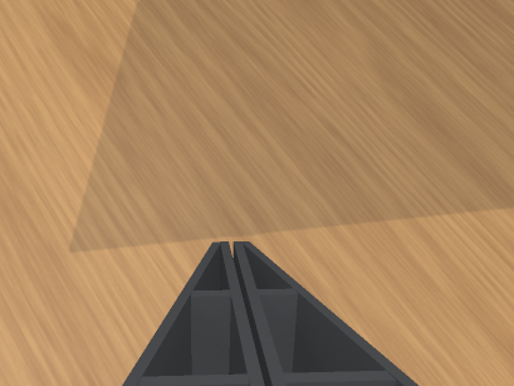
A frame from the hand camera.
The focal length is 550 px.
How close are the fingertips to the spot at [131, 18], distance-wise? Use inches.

3.5 inches

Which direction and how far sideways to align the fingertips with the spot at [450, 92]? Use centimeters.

6.9 centimeters to the right

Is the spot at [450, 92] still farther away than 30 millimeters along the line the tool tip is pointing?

Yes

